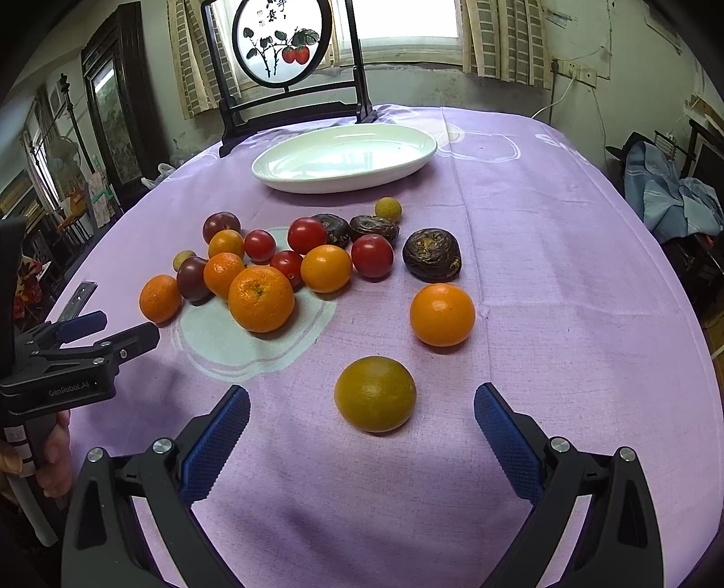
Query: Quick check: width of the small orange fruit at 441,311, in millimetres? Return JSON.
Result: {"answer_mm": 38}
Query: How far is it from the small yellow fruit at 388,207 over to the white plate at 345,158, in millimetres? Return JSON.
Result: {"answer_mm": 188}
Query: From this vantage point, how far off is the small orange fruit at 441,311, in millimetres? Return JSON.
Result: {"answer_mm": 147}
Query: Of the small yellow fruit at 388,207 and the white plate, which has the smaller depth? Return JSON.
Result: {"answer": "small yellow fruit"}
